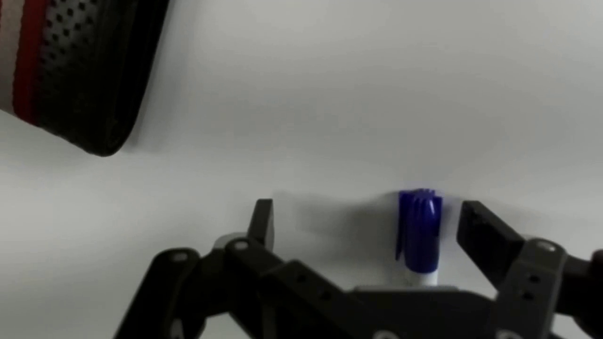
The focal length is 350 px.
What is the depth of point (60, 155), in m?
0.185
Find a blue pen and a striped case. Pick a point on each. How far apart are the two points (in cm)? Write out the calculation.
Blue pen: pixel (422, 235), depth ≈ 16.6 cm
Striped case: pixel (90, 75), depth ≈ 14.1 cm
Difference across the image ≈ 16.0 cm
Depth difference = 16.6 - 14.1 = 2.5 cm
Straight-line distance = √(difference across the image² + depth difference²) = √(16.0² + 2.5²) = 16.2 cm
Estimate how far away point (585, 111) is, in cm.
14.3
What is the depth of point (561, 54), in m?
0.137
